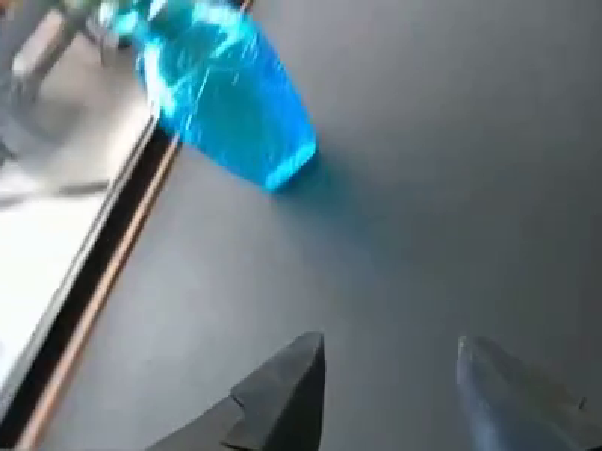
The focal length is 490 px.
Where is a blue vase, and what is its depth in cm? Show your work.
Location: (229, 88)
Edges: (159, 113), (275, 51)
Size in the image = √((275 − 159)² + (113 − 51)²) = 132 px
Real size ≈ 7.0 cm
Depth = focal length × real size / size in the image = 490 × 7.0 / 132 = 26.0 cm
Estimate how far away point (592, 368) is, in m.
0.176
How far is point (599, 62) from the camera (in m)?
0.242
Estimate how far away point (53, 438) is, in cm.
30.3
